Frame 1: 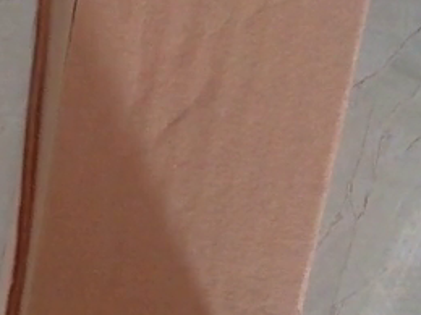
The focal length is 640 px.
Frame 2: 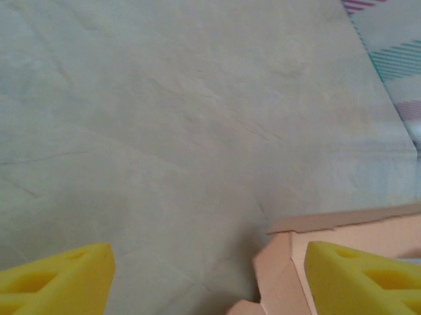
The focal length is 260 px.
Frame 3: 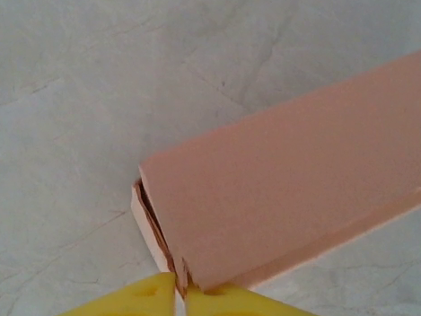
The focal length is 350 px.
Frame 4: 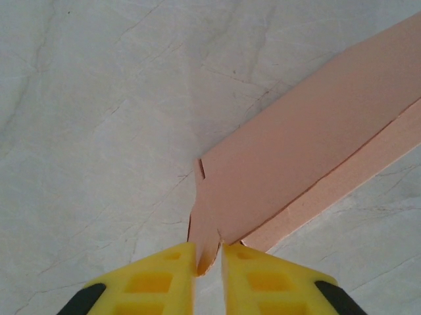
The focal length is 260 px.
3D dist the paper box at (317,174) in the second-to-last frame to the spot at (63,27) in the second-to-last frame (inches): 6.2
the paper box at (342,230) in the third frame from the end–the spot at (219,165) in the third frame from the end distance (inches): 3.4
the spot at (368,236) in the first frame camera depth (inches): 7.7
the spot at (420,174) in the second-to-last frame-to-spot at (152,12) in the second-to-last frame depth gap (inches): 3.4
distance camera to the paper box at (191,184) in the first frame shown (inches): 3.2
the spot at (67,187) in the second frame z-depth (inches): 4.1
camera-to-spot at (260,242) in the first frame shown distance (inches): 3.3
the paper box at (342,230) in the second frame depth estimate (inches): 6.2
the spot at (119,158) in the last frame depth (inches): 8.5
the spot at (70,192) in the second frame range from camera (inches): 4.1
